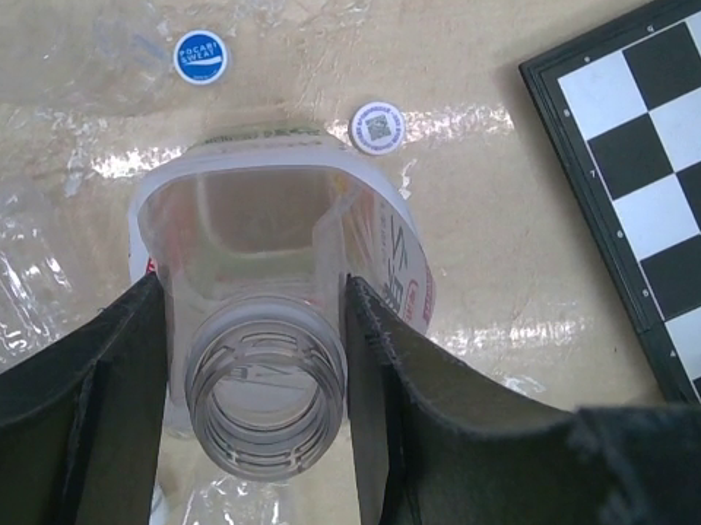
With the white cap at [376, 124] as reference, answer right or left: where is the blue cap at [200, 57] in the image?
=> left
Picture the camera frozen in place: which way must the chessboard at [675, 197] move to reach the horizontal centre of the image?
=> left
Across the image, toward the white cap at [376, 124], which way does the labelled bottle need to go? Left or right?
=> right
